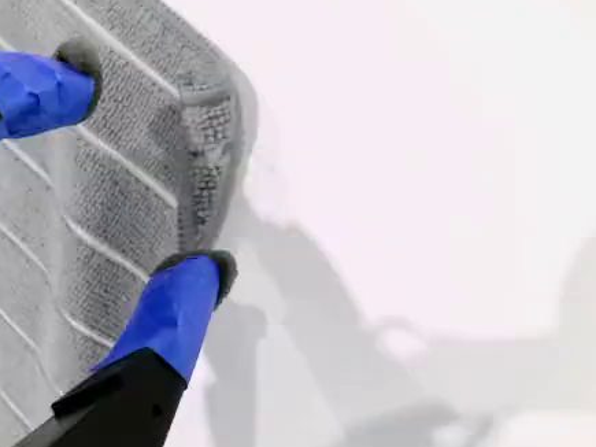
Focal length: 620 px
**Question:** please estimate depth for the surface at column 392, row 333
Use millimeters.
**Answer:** 169 millimeters.

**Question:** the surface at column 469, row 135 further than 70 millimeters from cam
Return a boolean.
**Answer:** True

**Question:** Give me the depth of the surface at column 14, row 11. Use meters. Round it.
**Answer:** It's about 0.19 meters away.

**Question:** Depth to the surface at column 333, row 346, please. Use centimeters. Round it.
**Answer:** It's about 18 centimeters away.

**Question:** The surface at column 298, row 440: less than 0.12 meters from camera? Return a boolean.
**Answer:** False

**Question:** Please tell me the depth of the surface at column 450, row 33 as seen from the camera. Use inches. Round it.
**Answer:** Looks like 6 inches.

